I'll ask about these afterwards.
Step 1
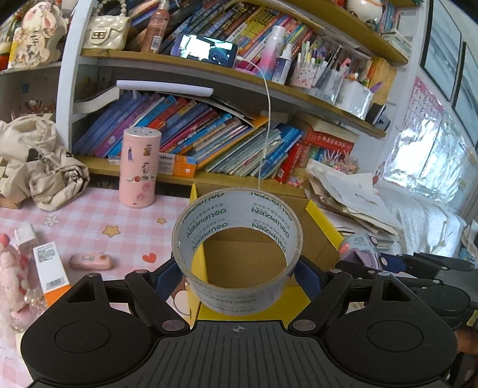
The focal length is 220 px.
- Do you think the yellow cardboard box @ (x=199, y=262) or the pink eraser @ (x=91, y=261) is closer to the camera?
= yellow cardboard box
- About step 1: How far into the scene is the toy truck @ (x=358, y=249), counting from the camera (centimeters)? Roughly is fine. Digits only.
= 20
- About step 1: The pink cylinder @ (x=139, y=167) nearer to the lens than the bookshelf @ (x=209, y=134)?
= Yes.
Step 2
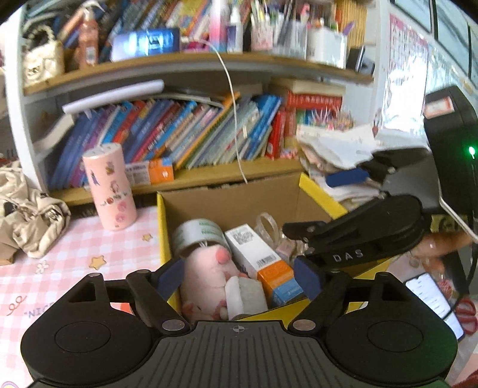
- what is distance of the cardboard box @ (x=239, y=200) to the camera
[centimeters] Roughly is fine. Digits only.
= 35
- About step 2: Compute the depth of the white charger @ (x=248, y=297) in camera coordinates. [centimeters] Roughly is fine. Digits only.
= 23
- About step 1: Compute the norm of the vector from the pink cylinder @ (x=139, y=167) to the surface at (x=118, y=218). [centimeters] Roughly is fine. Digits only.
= 11
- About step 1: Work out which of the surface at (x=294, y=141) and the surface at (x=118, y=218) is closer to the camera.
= surface at (x=118, y=218)
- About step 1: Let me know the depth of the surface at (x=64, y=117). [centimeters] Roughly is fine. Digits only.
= 36
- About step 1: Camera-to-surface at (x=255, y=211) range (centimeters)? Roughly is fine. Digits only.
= 16
